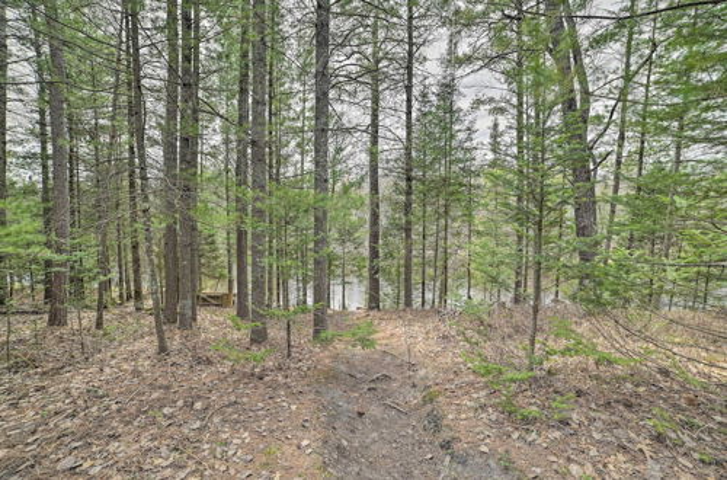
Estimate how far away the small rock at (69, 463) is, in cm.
293.9
